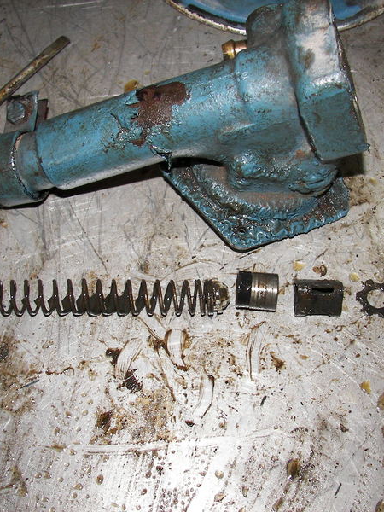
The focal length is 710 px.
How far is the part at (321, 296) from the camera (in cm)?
48.8
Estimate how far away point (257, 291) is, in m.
0.48
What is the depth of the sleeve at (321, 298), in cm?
48.8
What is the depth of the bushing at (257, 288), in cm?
49.2
